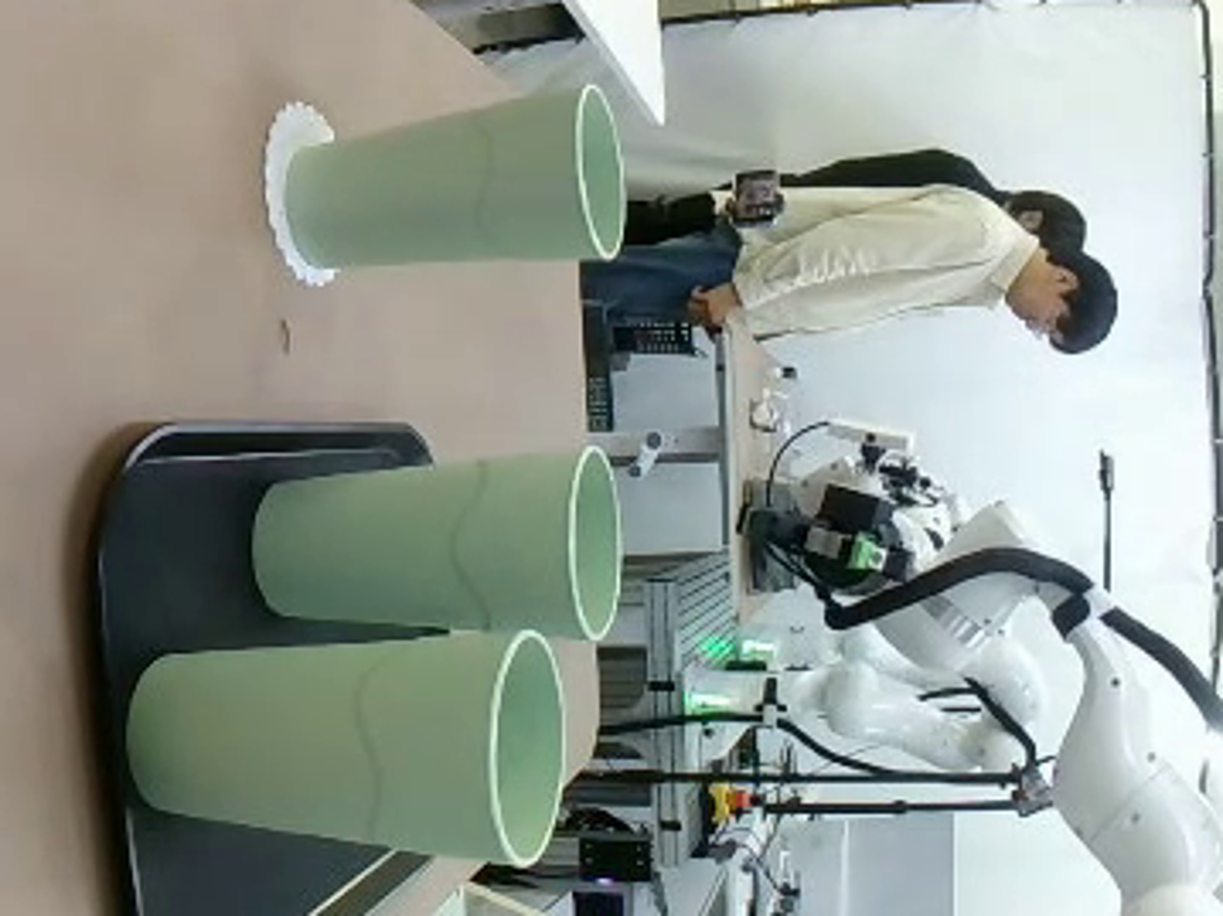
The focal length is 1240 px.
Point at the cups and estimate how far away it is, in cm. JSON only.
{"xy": [430, 546], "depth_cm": 52.0}
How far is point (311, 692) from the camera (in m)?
0.432
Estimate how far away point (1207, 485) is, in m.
3.263
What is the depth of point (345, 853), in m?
0.682
